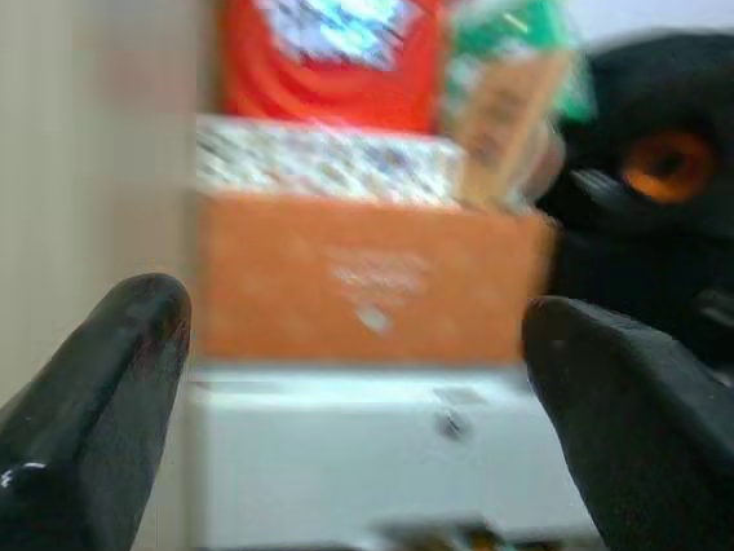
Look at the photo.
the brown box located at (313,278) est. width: 13.4 cm.
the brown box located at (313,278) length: 27.6 cm.
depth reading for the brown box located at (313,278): 42.1 cm.
